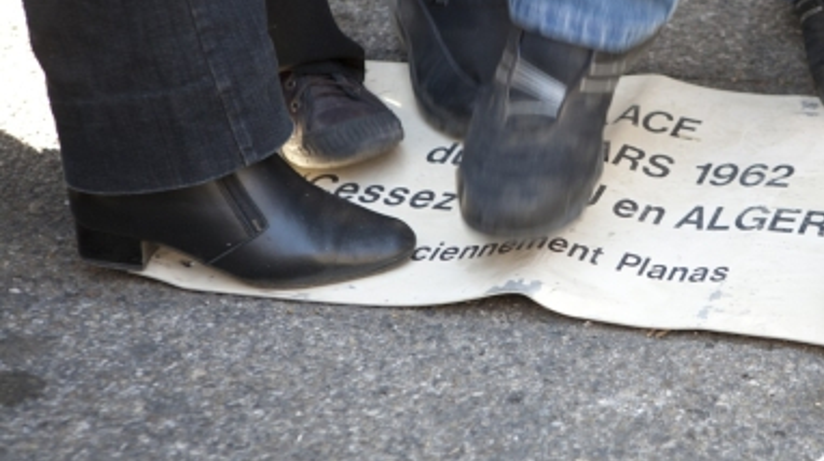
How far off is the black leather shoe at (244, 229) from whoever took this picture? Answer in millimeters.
1796
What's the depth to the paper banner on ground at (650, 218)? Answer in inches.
75.6
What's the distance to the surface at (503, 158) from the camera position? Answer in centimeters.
177.5
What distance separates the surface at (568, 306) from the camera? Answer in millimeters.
1800
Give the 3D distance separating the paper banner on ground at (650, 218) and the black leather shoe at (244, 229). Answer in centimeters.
34.9
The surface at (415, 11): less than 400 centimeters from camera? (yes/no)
yes
